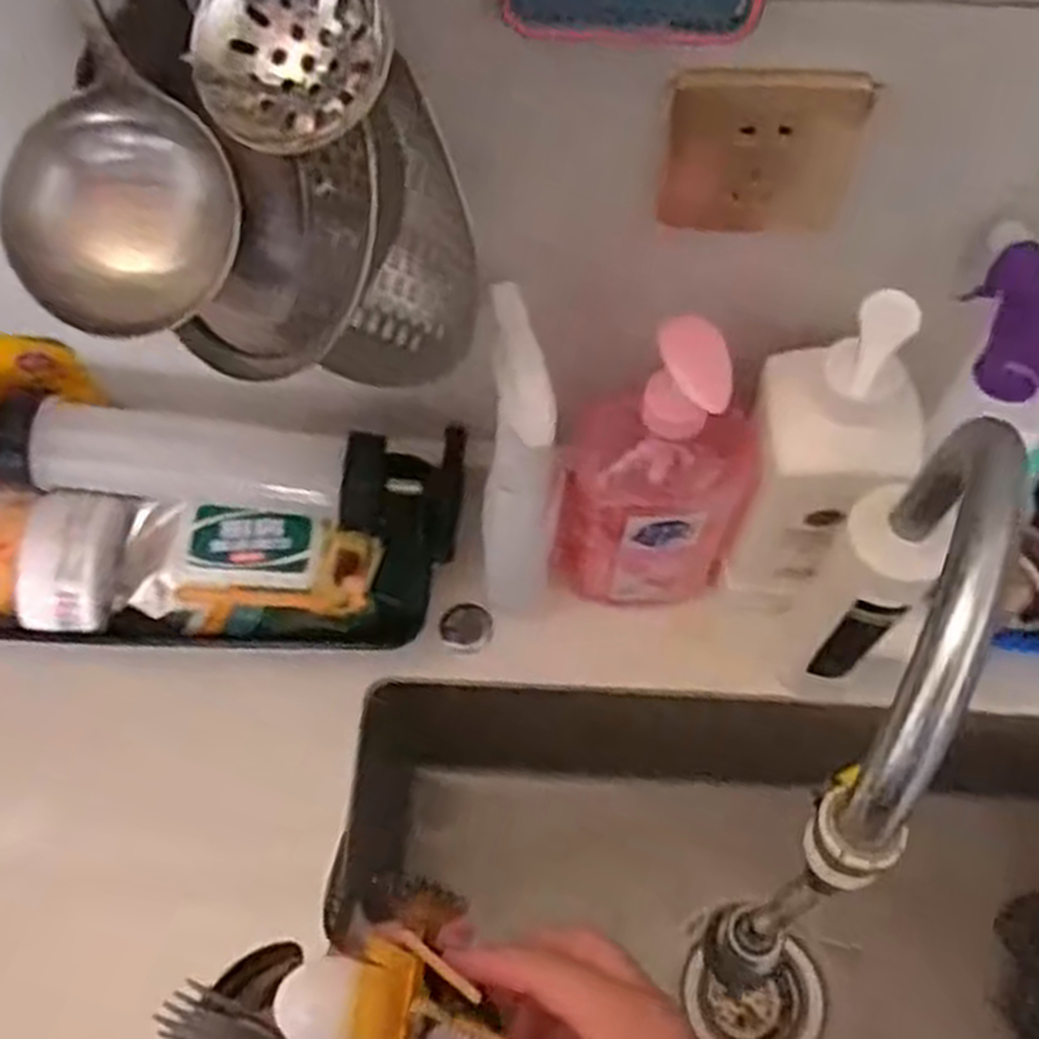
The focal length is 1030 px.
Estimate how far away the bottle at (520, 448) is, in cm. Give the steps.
Edge pixels: (518, 288), (505, 611)
True size ≈ 19.0 cm
Size in the image = sqrt((518 - 505)^2 + (611 - 288)^2) = 323 px
Depth = focal length * true size / size in the image = 1030 * 19.0 / 323 = 60.6 cm
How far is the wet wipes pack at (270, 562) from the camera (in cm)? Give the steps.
Edge pixels: (131, 537), (383, 556)
True size ≈ 17.0 cm
Size in the image = sqrt((383 - 131)^2 + (556 - 537)^2) = 253 px
Depth = focal length * true size / size in the image = 1030 * 17.0 / 253 = 69.2 cm
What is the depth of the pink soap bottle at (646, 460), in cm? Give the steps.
Edge pixels: (686, 315), (640, 605)
True size ≈ 17.1 cm
Size in the image = sqrt((686 - 640)^2 + (605 - 315)^2) = 294 px
Depth = focal length * true size / size in the image = 1030 * 17.1 / 294 = 59.9 cm
